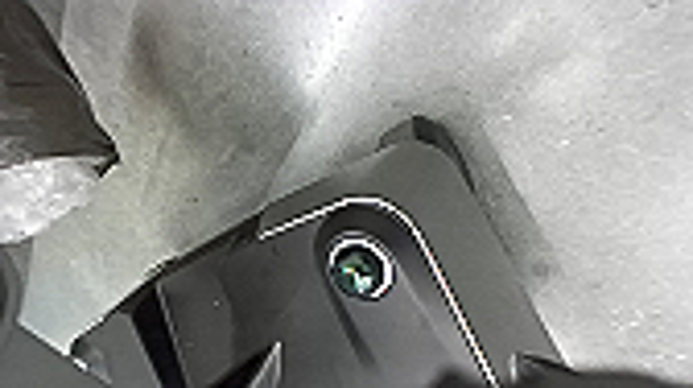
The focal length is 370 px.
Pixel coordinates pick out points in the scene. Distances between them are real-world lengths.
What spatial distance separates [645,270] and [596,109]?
8.35 inches

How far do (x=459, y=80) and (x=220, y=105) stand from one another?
16.02 inches

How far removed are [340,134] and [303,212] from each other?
27.1 cm

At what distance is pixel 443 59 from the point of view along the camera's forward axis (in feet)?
1.596

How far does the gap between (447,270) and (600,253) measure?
31.5 cm

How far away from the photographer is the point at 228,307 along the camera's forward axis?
0.461 meters

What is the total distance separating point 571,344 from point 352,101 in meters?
0.469

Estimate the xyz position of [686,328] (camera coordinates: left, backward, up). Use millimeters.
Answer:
(-425, -462, -167)

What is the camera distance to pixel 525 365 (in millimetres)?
103

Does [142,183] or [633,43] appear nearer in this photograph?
[633,43]

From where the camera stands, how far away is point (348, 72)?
21.45 inches

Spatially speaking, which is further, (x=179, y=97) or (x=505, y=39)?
(x=179, y=97)

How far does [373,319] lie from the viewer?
0.313 m

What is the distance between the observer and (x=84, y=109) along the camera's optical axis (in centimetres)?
47.5

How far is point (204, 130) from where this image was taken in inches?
27.19

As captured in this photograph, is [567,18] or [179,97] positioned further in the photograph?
[179,97]

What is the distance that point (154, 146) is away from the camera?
757 mm

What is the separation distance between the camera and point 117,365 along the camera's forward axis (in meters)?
0.537

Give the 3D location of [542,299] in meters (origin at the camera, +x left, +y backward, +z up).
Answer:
(-0.277, -0.524, -0.149)

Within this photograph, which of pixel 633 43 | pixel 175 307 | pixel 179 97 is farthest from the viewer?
pixel 179 97

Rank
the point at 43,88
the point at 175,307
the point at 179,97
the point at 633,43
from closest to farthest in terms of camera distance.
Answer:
the point at 633,43, the point at 43,88, the point at 175,307, the point at 179,97

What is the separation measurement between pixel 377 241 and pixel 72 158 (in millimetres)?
397

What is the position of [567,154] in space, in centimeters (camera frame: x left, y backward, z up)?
(-27.4, -46.0, 4.9)
